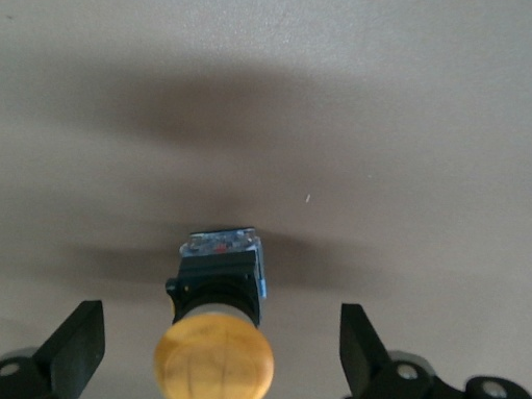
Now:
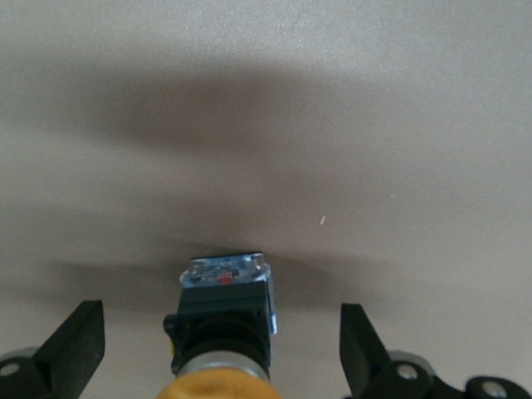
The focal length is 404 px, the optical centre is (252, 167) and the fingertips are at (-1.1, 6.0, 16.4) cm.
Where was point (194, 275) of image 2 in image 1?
[192, 247]
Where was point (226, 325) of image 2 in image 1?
[220, 285]
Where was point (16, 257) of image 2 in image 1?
[30, 238]
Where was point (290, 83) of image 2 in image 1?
[277, 75]
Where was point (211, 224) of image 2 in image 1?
[208, 203]
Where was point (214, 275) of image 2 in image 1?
[211, 246]
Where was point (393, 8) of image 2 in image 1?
[368, 7]
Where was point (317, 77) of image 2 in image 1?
[301, 69]
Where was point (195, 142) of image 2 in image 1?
[192, 130]
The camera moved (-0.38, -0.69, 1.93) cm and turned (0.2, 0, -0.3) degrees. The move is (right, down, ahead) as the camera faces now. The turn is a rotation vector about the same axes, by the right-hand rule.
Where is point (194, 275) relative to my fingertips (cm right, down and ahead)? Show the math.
In image 1: (192, 247)
Lens distortion: small
Corrected for the turn = (192, 247) rotated by (-0.2, 0, 0.3) degrees = (192, 248)
Shift in y = 248 - 275 = -27 px
Pixels from centre = 248 - 167 = 81 px
Depth = (focal length * move down - pixels from centre * move ahead) / shift = (404 * (-0.69) - 81 * 1.93) / (-27) = (-278.76 - 156.33) / (-27) = -435.09 / (-27) = 16.1 cm
Right of the camera = (x - centre x) * depth / focal length = (194 - 252) * 16.1 / 404 = -2.3 cm
Down from the camera = (y - centre y) * depth / focal length = (275 - 167) * 16.1 / 404 = 4.3 cm
From the fingertips = (right, down, depth) - fingertips = (-2.3, 4.3, 16.1) - (-1.1, 6.0, 16.4) = (-1.2, -1.7, -0.3) cm
Would closing now pinch that exact spot? maybe
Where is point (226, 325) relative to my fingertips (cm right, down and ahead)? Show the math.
In image 1: (220, 285)
Lens distortion: small
Corrected for the turn = (220, 285) rotated by (-0.2, 0, 0.3) degrees = (219, 286)
Shift in y = 286 - 325 = -39 px
Pixels from centre = 286 - 167 = 119 px
Depth = (focal length * move down - pixels from centre * move ahead) / shift = (404 * (-0.69) - 119 * 1.93) / (-39) = (-278.76 - 229.67) / (-39) = -508.43 / (-39) = 13.0 cm
Right of the camera = (x - centre x) * depth / focal length = (226 - 252) * 13.0 / 404 = -0.8 cm
Down from the camera = (y - centre y) * depth / focal length = (325 - 167) * 13.0 / 404 = 5.1 cm
From the fingertips = (right, down, depth) - fingertips = (-0.8, 5.1, 13.0) - (-1.1, 6.0, 16.4) = (0.3, -0.9, -3.4) cm
Would closing now pinch that exact spot? maybe
